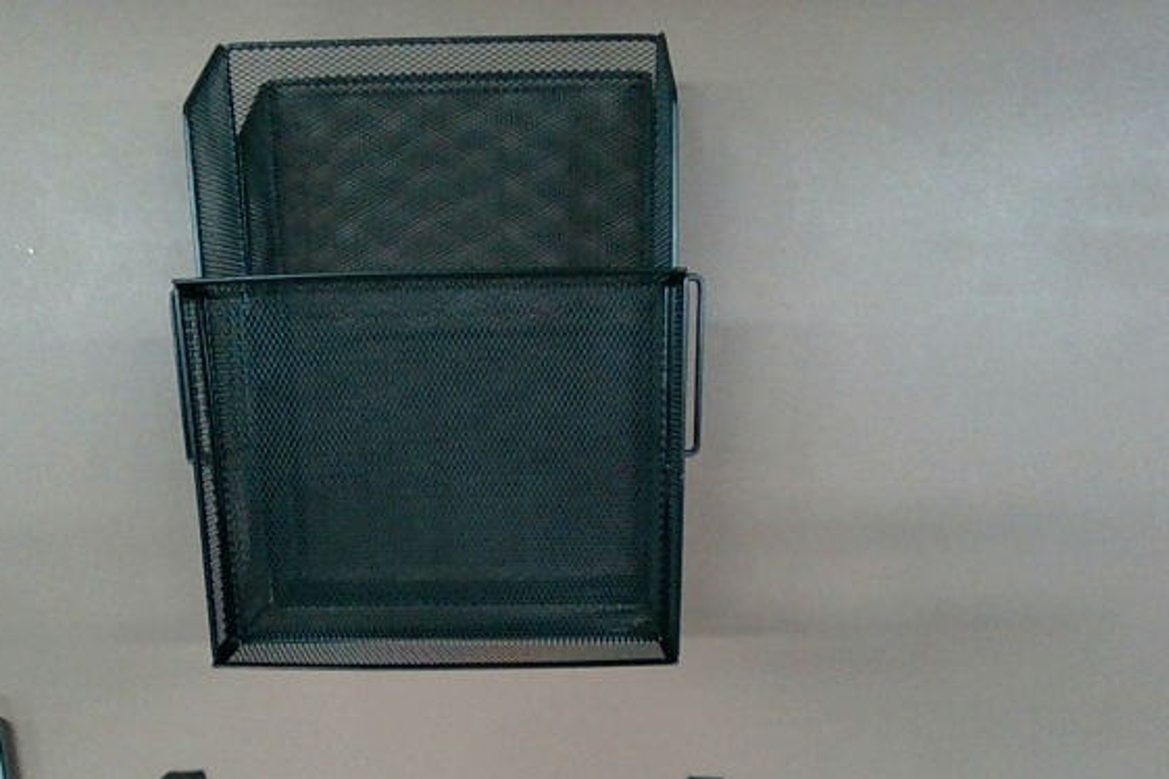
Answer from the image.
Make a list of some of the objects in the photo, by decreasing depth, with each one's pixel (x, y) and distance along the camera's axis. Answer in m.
- black wire mesh basket: [392, 469], 0.546 m
- black wire mesh basket: [494, 153], 0.515 m

